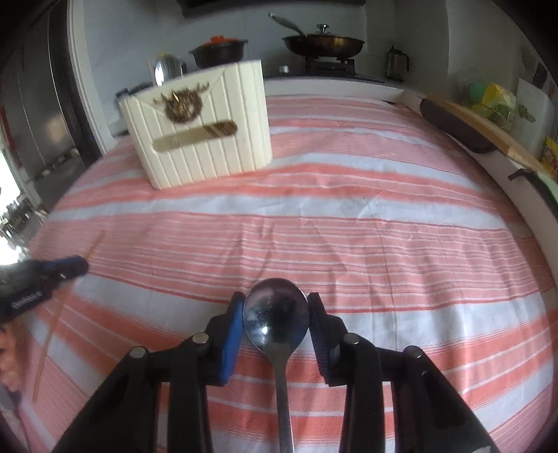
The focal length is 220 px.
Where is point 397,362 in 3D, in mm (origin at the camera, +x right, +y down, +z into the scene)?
(47, 47, 63)

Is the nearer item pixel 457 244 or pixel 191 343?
pixel 191 343

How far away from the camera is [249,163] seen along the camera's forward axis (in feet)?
0.739

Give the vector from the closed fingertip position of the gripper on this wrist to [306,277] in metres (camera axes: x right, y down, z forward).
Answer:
(0.020, -0.012, 0.012)

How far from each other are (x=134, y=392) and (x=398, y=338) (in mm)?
134

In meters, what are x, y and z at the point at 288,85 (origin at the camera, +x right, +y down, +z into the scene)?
(0.038, -0.433, 0.484)

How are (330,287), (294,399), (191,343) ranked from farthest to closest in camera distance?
(330,287) → (294,399) → (191,343)

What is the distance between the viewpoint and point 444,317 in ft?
0.342

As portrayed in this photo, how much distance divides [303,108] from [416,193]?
0.335m

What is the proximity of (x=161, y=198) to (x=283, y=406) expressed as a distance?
0.235m

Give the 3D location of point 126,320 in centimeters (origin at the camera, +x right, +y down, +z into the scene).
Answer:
(-11.2, 6.0, 12.6)

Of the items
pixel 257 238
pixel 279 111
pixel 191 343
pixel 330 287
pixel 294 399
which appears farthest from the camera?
pixel 279 111

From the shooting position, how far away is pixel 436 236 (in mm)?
149

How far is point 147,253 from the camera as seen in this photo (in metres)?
0.167

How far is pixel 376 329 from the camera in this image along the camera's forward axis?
0.111 m

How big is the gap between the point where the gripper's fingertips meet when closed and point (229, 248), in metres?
0.058

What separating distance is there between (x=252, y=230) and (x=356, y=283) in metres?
0.090

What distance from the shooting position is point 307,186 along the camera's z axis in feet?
0.670

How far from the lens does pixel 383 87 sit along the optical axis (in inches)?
17.38

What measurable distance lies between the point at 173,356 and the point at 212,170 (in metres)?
0.205

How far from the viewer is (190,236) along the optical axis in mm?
176

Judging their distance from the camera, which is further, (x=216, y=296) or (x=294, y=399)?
(x=216, y=296)

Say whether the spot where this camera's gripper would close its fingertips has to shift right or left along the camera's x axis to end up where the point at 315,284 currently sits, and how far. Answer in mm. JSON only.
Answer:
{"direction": "right", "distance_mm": 25}

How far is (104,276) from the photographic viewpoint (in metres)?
0.154

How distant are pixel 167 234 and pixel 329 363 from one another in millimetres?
172

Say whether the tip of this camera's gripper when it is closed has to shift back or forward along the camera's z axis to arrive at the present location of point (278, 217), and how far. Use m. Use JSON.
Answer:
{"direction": "forward", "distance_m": 0.051}

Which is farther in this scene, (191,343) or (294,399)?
(294,399)
